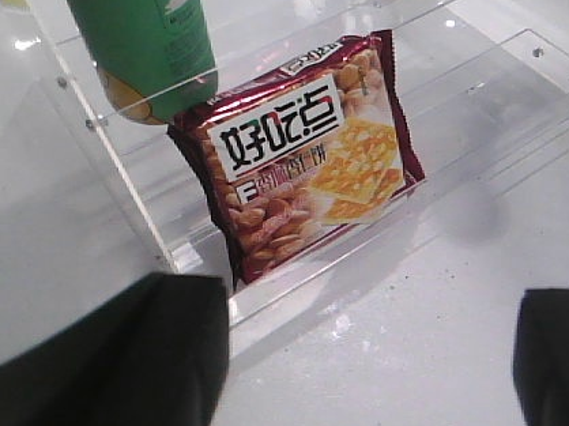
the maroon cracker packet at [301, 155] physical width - 14 cm.
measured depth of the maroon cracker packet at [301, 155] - 39 cm.
